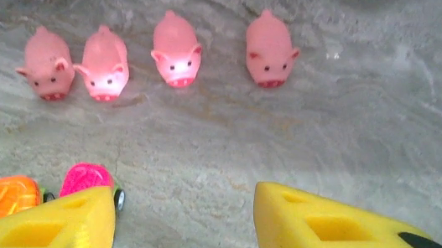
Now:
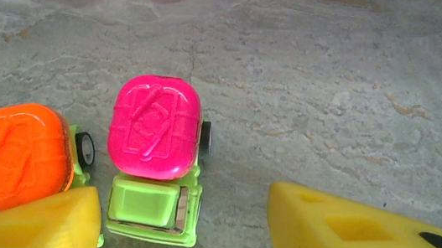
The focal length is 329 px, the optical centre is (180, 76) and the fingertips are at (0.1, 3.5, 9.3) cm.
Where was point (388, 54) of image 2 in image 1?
[231, 152]
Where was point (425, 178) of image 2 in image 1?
[243, 228]
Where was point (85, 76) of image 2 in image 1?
[54, 157]
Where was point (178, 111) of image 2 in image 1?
[96, 183]
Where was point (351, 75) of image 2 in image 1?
[209, 164]
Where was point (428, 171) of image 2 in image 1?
[245, 224]
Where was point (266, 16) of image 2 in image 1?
[164, 125]
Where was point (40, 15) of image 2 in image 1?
[31, 117]
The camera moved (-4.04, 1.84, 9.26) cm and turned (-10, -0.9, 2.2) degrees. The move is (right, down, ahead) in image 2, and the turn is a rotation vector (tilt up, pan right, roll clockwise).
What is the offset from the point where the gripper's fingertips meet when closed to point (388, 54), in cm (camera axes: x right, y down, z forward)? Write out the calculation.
Same point in image 1: (231, 152)
Lens distortion: small
With the camera's turn undone = (231, 152) rotated by (10, 0.9, -2.2) degrees = (237, 91)
Disparity in x = 237 − 388 = -151 px
Pixels from centre = 237 − 180 = 57 px
Depth = (focal length × move right − pixels from centre × move ahead) / disparity = (329 × (-4.04) − 57 × 9.26) / (-151) = (-1329.16 − 527.82) / (-151) = -1856.98 / (-151) = 12.3 cm
Right of the camera = (x − centre x) × depth / focal length = (388 − 180) × 12.3 / 329 = 7.8 cm
Down from the camera = (y − centre y) × depth / focal length = (54 − 76) × 12.3 / 329 = -0.8 cm
From the fingertips = (right, down, depth) − fingertips = (7.8, -0.8, 12.3) − (0.1, 3.5, 9.3) = (7.7, -4.3, 3.0) cm
If I closed now, would that point be between the fingertips? no
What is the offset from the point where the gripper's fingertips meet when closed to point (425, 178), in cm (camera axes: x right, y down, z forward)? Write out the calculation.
Same point in image 1: (243, 228)
Lens distortion: small
With the camera's turn undone = (243, 228) rotated by (10, 0.9, -2.2) degrees = (249, 161)
Disparity in x = 249 − 425 = -176 px
Pixels from centre = 249 − 180 = 69 px
Depth = (focal length × move right − pixels from centre × move ahead) / disparity = (329 × (-4.04) − 69 × 9.26) / (-176) = (-1329.16 − 638.94) / (-176) = -1968.1 / (-176) = 11.2 cm
Right of the camera ≈ 8.5 cm
Down from the camera ≈ 3.5 cm
From the fingertips = (right, down, depth) − fingertips = (8.5, 3.5, 11.2) − (0.1, 3.5, 9.3) = (8.4, 0.0, 1.9) cm
If I closed now, would that point be between the fingertips? no
